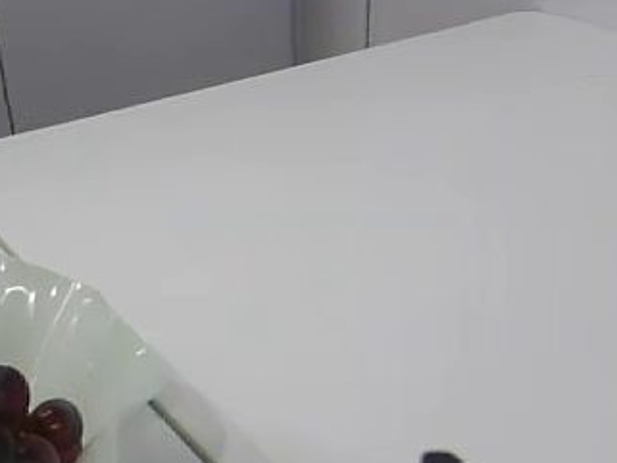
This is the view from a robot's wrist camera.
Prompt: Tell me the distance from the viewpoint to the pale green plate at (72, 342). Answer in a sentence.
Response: The z-distance from the camera to the pale green plate at (72, 342) is 369 millimetres.

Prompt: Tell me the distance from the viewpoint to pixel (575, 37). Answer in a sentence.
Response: The z-distance from the camera to pixel (575, 37) is 873 millimetres.

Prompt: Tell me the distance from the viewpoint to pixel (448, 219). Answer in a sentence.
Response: The z-distance from the camera to pixel (448, 219) is 557 millimetres.

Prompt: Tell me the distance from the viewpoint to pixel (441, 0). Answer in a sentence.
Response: The z-distance from the camera to pixel (441, 0) is 1092 millimetres.

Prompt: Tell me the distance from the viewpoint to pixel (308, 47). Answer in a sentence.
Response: The z-distance from the camera to pixel (308, 47) is 1313 millimetres.

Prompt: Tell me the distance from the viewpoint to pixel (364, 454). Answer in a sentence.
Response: The z-distance from the camera to pixel (364, 454) is 371 millimetres.

